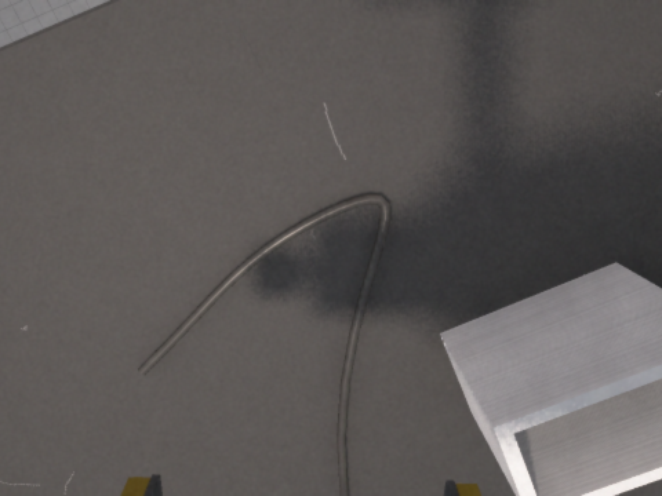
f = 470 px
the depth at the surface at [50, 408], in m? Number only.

0.276

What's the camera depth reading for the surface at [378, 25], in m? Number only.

0.218

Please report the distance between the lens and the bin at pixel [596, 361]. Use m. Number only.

0.215

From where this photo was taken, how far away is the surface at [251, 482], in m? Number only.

0.308

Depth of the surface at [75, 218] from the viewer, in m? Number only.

0.237

